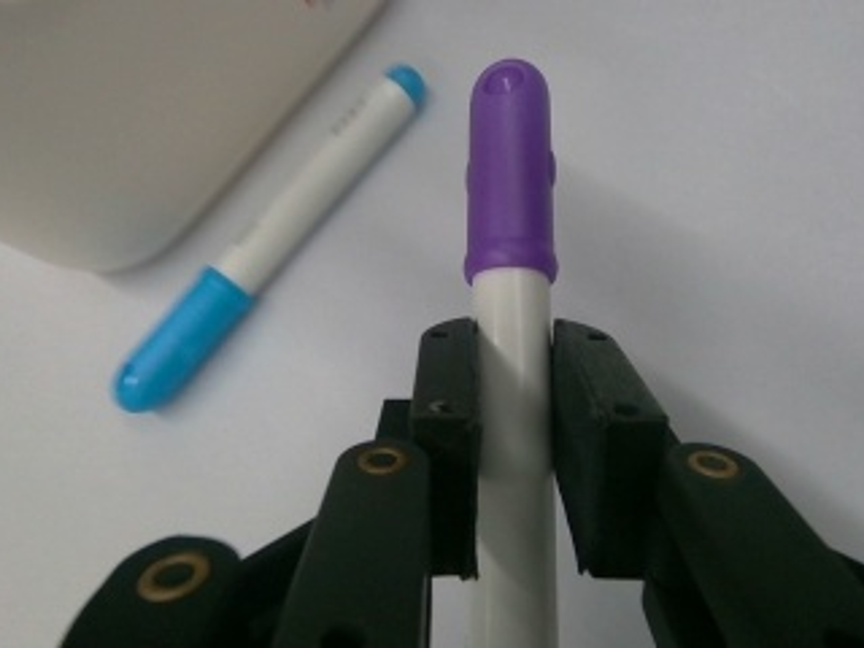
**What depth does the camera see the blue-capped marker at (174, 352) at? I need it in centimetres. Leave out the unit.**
16.8

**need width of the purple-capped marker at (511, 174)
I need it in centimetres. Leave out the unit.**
1.6

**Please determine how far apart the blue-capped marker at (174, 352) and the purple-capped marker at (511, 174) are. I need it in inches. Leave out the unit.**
4.6

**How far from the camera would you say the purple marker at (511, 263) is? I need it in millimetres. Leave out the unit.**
97

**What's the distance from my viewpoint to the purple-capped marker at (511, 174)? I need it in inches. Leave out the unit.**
4.0

